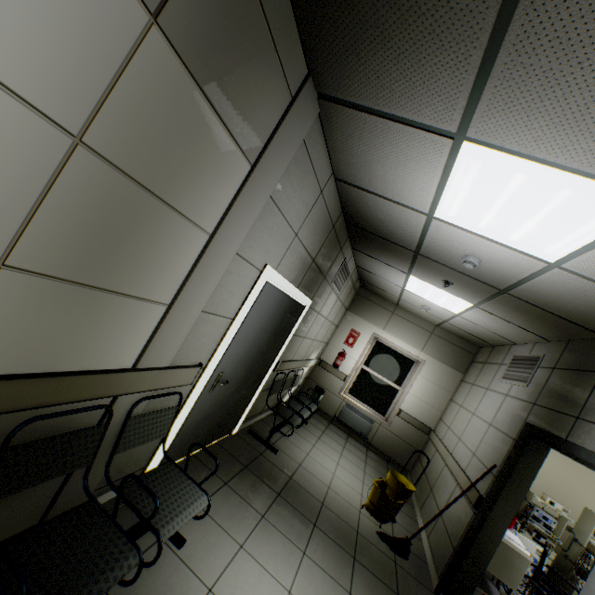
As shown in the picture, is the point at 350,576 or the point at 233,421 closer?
the point at 350,576

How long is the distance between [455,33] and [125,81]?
4.30 feet

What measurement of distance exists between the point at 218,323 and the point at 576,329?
3685 millimetres

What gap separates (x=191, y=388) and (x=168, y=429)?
361mm

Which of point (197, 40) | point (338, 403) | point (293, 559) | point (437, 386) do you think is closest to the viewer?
point (197, 40)

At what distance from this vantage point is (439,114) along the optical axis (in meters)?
1.62

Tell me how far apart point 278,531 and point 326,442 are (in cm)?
311

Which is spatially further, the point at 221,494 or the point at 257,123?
the point at 221,494

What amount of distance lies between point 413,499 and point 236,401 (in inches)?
165

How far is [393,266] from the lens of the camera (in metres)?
4.56

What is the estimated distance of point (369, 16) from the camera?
52.9 inches

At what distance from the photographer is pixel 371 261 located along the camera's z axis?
4980mm

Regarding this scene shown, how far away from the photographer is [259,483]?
3.47 m

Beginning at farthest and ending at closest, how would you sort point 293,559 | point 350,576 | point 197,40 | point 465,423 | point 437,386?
point 437,386
point 465,423
point 350,576
point 293,559
point 197,40

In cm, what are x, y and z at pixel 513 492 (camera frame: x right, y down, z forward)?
(234, 210, 321)

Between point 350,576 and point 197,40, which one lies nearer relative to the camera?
point 197,40

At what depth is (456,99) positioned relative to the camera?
4.88 feet

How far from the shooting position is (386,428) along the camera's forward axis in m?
6.94

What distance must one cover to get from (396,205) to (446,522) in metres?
4.18

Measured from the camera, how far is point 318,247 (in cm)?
358

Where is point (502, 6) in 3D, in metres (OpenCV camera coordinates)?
(0.74, -1.05, 1.07)

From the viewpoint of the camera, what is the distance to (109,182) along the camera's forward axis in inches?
46.4

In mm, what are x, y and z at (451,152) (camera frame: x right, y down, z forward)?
(956, -898, 1848)
